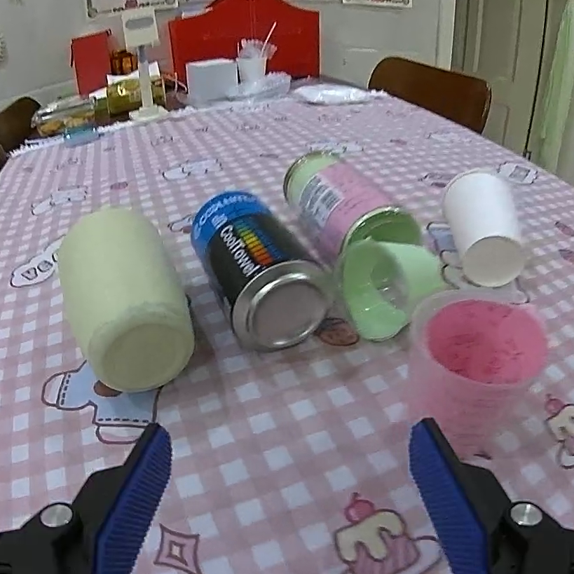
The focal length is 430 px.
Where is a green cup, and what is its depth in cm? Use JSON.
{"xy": [383, 280], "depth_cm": 26.1}
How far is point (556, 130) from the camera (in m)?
1.822
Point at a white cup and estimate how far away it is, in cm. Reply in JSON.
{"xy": [481, 216], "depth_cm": 30.8}
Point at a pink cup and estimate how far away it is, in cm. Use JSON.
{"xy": [477, 352], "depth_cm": 21.0}
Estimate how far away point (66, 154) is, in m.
0.616
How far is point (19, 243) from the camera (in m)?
0.394
